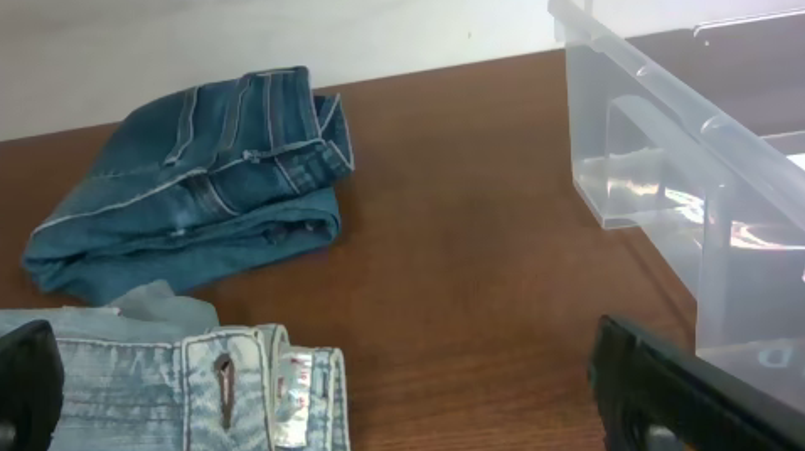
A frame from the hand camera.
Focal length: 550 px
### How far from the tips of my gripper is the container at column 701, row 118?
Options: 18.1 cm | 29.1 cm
18.1 cm

